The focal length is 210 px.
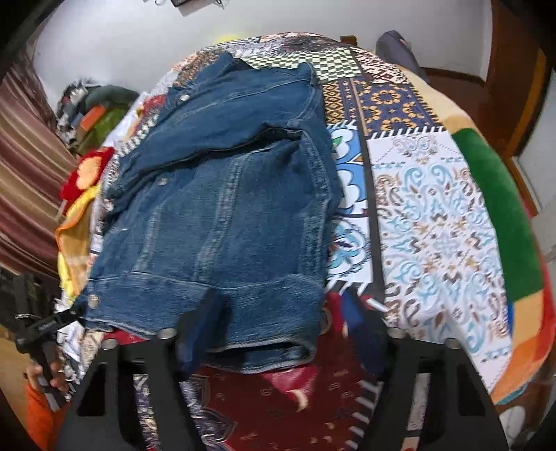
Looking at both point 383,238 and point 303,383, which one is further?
point 383,238

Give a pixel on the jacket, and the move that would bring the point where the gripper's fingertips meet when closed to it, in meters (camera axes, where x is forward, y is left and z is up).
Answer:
(226, 208), offset (0.036, 0.044, 0.057)

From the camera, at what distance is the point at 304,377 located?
10.3 centimetres

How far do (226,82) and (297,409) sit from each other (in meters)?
0.444

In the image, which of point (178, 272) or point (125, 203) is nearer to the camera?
point (178, 272)

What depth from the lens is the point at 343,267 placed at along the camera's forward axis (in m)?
0.135

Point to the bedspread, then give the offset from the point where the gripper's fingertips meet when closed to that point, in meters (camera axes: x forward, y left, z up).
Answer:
(434, 215), offset (0.009, -0.123, 0.051)

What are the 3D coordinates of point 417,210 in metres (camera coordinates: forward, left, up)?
(0.147, -0.112, 0.019)

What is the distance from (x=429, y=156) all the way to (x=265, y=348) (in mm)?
213

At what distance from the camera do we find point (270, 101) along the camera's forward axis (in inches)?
10.12

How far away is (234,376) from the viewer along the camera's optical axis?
0.109 m

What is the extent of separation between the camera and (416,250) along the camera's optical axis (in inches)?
5.09

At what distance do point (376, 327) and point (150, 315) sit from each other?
5.40 inches

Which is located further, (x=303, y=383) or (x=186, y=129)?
(x=186, y=129)

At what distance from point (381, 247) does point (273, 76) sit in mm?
328

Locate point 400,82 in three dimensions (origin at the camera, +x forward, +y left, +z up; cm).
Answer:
(22.9, -18.6, 23.7)

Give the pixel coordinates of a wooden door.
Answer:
(514,69)

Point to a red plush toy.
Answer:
[87, 170]

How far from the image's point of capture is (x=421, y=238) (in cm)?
13.3

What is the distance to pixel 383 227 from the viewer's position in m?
0.152

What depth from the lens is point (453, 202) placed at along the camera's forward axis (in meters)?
0.134
